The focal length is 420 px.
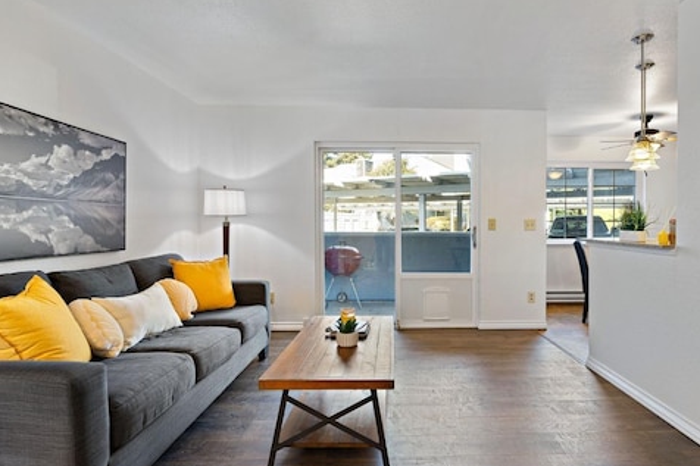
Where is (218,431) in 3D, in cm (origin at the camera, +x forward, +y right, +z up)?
(246, -73, -112)

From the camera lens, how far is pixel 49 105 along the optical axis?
272 cm

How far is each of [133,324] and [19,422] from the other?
1.00 meters

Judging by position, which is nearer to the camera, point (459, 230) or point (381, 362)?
point (381, 362)

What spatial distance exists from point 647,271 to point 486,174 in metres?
2.23

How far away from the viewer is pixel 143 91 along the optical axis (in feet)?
12.2

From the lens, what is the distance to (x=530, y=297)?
4468 millimetres

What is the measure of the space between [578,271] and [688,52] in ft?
14.0

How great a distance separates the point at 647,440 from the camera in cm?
207

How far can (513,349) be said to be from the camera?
3738 millimetres

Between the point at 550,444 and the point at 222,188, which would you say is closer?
the point at 550,444

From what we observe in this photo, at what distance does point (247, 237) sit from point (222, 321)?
5.67 feet

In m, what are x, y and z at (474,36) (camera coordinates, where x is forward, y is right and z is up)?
(2.74, 0.84, 1.32)

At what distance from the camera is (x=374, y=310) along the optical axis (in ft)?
15.5

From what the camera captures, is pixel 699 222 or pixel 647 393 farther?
pixel 647 393

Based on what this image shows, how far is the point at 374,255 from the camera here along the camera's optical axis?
15.6ft

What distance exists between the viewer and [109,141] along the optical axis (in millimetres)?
3207

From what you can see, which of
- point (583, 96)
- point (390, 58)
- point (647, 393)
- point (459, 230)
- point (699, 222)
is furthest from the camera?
point (459, 230)

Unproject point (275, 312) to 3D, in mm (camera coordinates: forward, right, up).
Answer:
(4666, -785, -866)

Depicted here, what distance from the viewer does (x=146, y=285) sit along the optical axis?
3.19 metres

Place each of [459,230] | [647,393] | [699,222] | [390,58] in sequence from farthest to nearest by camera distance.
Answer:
[459,230]
[390,58]
[647,393]
[699,222]

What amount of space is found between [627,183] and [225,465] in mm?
6307

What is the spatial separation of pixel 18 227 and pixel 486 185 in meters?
3.88
